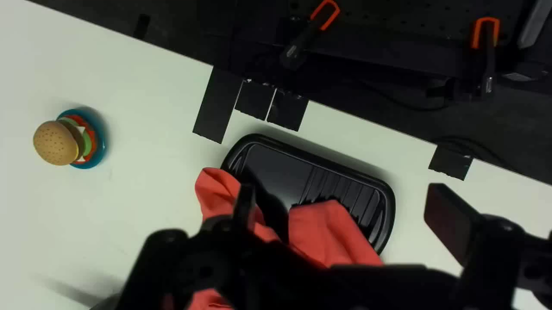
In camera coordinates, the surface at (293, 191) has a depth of 19.1 in.
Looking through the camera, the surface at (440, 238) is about 5.7 in away.
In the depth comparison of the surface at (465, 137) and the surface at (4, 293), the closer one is the surface at (4, 293).
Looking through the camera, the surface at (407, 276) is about 3.6 in away.
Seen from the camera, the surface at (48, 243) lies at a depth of 22.9 in.
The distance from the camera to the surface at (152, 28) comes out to 52.3 in.
